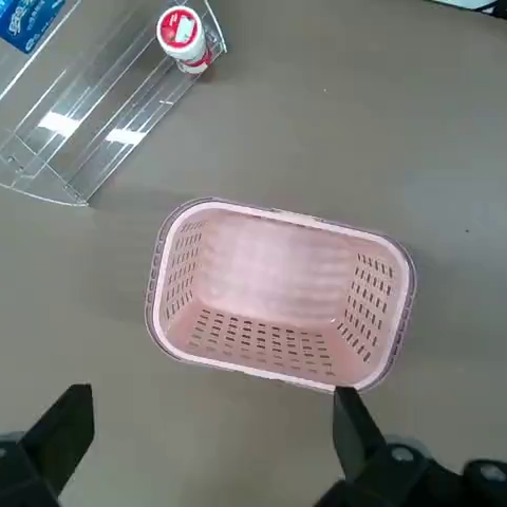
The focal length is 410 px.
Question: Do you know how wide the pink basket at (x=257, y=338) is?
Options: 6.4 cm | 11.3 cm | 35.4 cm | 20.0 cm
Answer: 20.0 cm

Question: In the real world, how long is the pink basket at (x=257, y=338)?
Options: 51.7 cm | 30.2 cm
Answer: 30.2 cm

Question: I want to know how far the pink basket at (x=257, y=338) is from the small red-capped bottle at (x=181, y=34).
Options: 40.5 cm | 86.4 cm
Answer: 40.5 cm

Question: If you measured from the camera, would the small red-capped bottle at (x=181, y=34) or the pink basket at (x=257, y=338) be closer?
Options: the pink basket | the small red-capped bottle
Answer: the small red-capped bottle

